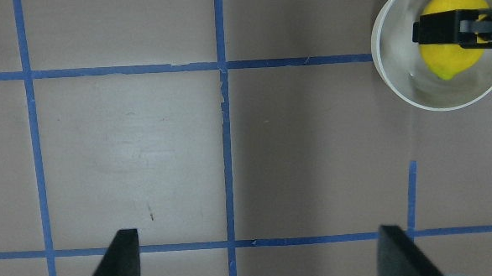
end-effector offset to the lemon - 22.3 centimeters to the right, 6.6 centimeters up, 26.9 centimeters forward
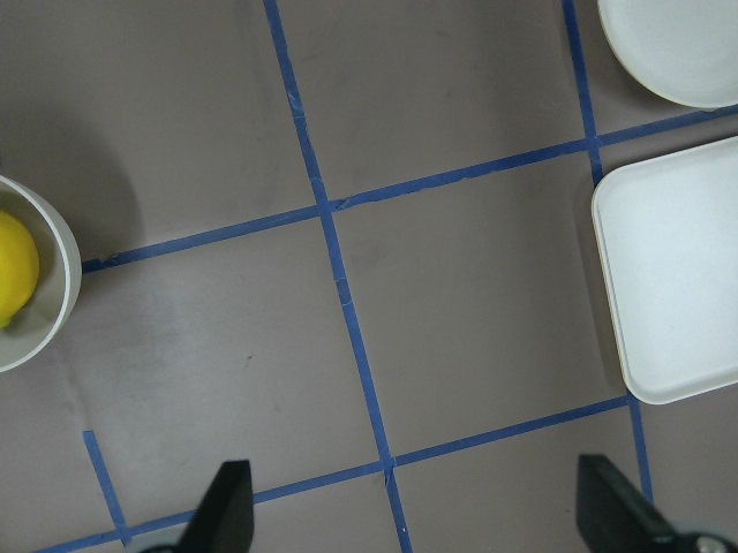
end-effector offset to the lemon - 27.5 centimeters to the left, 4.8 centimeters up, 24.4 centimeters forward
